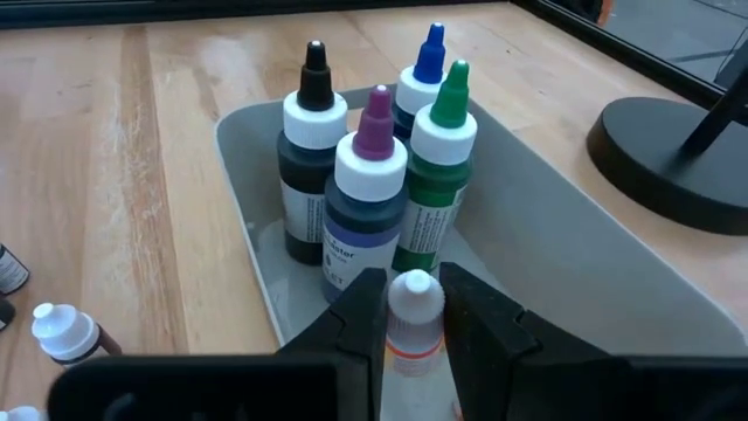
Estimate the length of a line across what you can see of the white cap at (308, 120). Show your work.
Physical size ~ 2.7 cm
Opposite edges: (283, 119), (346, 122)
Apparent size = sqrt((346 - 283)**2 + (122 - 119)**2) = 63 px
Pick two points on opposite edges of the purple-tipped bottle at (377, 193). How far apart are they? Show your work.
Physical size ~ 3.4 cm
Opposite edges: (325, 192), (406, 195)
Apparent size = sqrt((406 - 325)**2 + (195 - 192)**2) = 81 px
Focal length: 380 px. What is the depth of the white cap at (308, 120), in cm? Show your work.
Distance from the camera = focal length * physical size / apparent size = 380 * 2.7 / 63 = 16.3 cm
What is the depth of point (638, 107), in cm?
34.3
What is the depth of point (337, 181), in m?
0.149
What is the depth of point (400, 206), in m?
0.157
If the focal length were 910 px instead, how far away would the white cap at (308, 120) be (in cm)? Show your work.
Distance from the camera = focal length * physical size / apparent size = 910 * 2.7 / 63 = 39.0 cm
